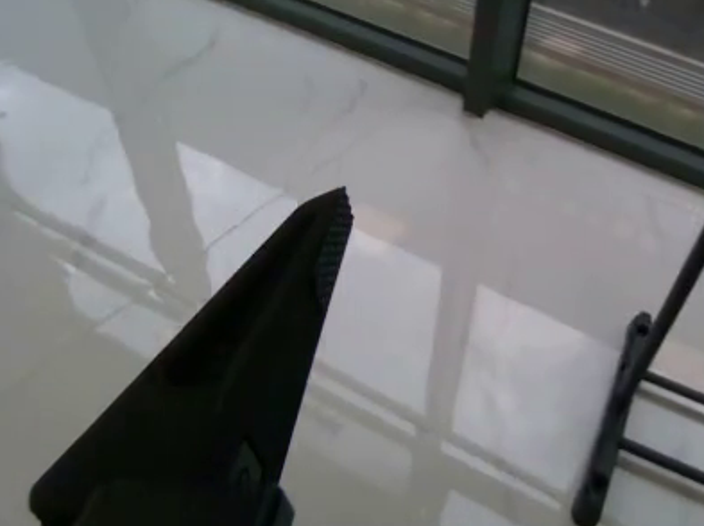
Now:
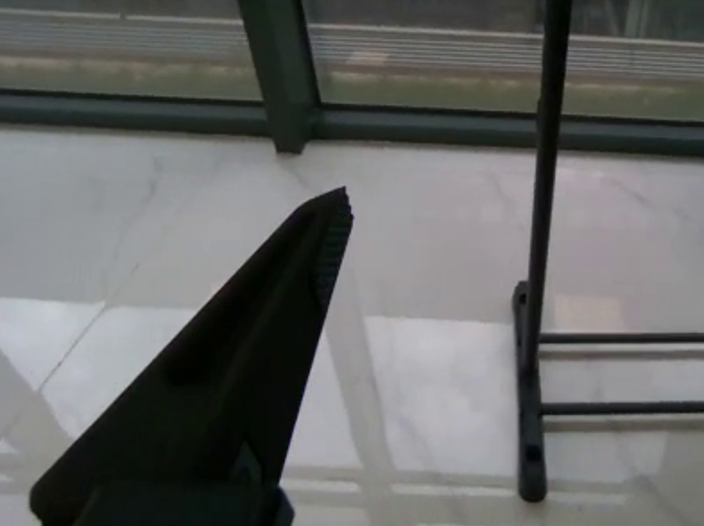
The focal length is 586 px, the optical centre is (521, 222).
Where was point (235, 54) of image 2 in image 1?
[445, 6]
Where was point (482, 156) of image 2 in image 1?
[639, 175]
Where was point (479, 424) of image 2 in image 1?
[554, 429]
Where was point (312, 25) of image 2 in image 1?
[534, 5]
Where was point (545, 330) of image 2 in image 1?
[652, 369]
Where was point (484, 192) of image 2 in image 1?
[630, 210]
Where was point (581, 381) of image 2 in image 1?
[668, 433]
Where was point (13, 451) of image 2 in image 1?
[175, 287]
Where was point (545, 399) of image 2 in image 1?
[628, 435]
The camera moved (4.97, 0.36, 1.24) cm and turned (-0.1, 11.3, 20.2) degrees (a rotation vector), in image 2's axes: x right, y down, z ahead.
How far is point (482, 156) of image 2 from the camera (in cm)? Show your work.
In image 1: (639, 175)
Lens distortion: small
With the camera's turn undone = (639, 175) rotated by (0.1, -11.3, -20.2) degrees = (501, 158)
Parallax in x = 501 − 482 = 19 px
Pixels from centre = 501 − 521 = -20 px
Depth = (focal length × move right − pixels from centre × move ahead) / parallax = (586 × 4.97 − (-20) × 1.24) / 19 = (2912.42 − (-24.8)) / 19 = 2937.22 / 19 = 154.6 cm
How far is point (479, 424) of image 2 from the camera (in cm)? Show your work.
In image 1: (554, 429)
Lens distortion: small
With the camera's turn undone = (554, 429) rotated by (0.1, -11.3, -20.2) degrees = (510, 423)
Parallax in x = 510 − 479 = 31 px
Pixels from centre = 510 − 521 = -11 px
Depth = (focal length × move right − pixels from centre × move ahead) / parallax = (586 × 4.97 − (-11) × 1.24) / 31 = (2912.42 − (-13.64)) / 31 = 2926.06 / 31 = 94.4 cm
